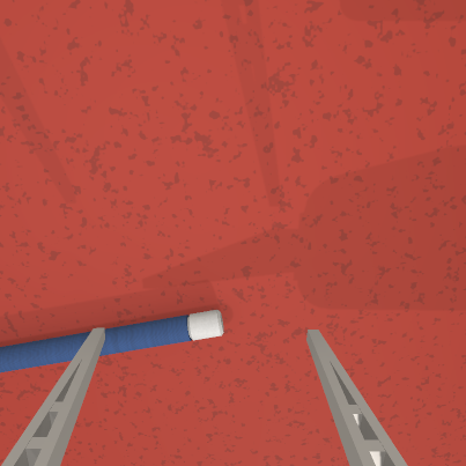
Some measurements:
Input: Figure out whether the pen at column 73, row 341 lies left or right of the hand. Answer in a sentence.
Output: For alignment with the pen at column 73, row 341, the direction of travel is left.
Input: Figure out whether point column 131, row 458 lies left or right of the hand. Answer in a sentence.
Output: For alignment with point column 131, row 458, the direction of travel is left.
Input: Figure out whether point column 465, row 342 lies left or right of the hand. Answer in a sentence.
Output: For alignment with point column 465, row 342, the direction of travel is right.
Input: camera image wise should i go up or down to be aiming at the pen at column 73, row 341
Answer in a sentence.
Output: In image space, the end effector points at the pen at column 73, row 341 after moving down.
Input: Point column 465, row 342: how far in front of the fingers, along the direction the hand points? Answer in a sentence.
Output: In the pointing direction, the distance still to close between the jaws and point column 465, row 342 is 2.3 cm.
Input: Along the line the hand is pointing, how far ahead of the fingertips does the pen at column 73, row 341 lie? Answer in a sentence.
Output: Counting only the direction the gripper points, the pen at column 73, row 341 is ahead of the jaw tips by 1.7 cm.
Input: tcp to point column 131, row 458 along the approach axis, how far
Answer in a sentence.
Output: Looking down the gripper's axis, the fingertips are behind point column 131, row 458 by 2.2 cm.
